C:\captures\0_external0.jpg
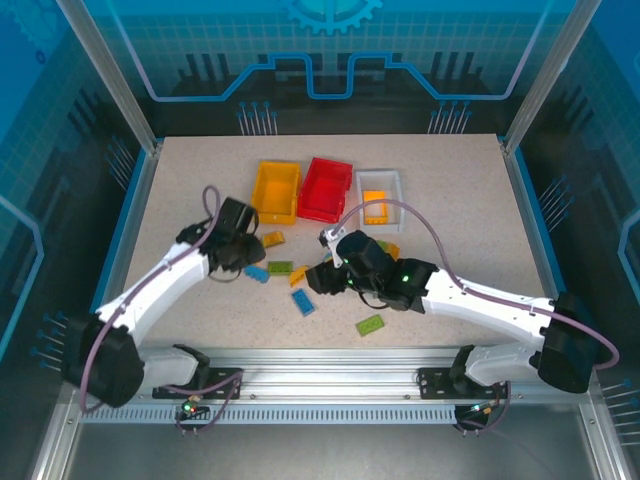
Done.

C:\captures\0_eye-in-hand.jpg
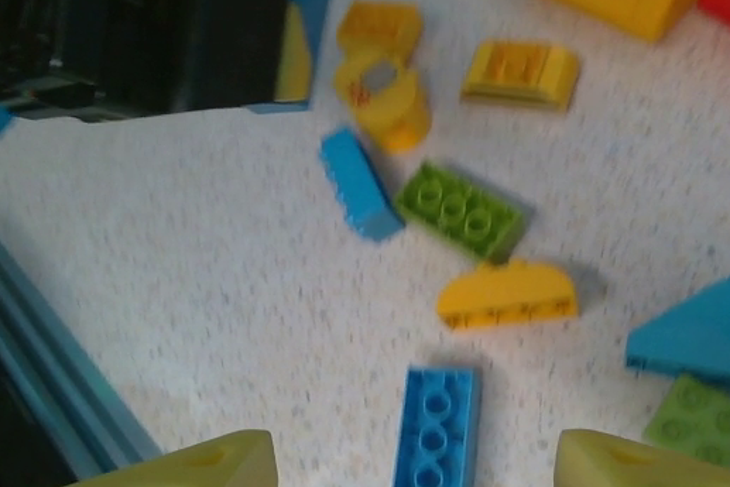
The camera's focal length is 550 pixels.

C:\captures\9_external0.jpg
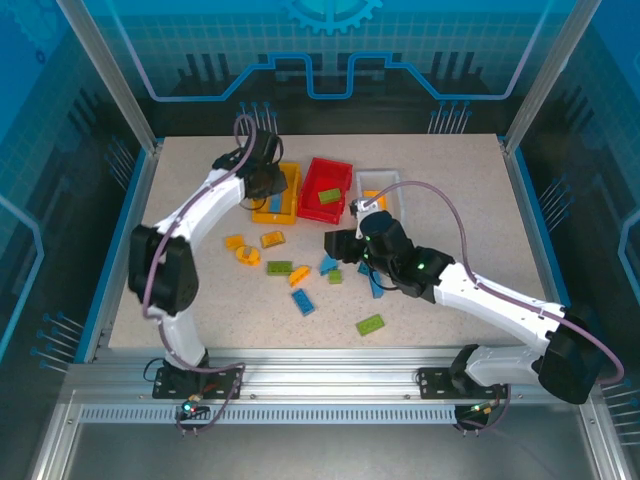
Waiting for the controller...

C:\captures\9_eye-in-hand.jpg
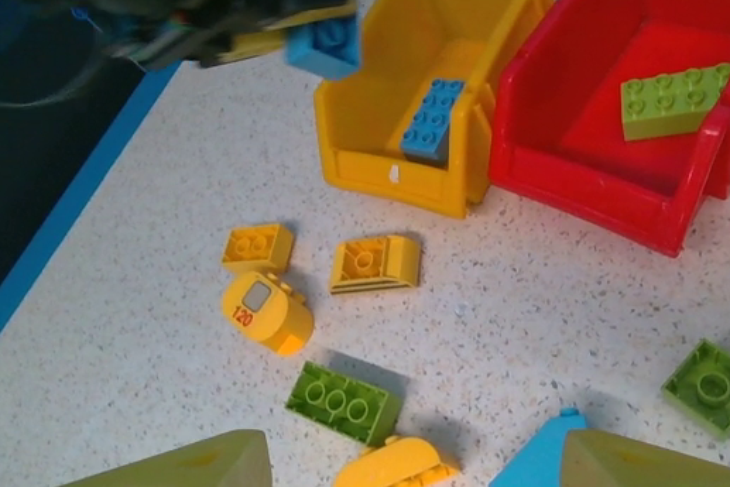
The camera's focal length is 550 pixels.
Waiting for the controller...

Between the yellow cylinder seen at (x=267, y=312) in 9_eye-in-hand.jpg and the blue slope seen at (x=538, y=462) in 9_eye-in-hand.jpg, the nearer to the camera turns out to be the blue slope.
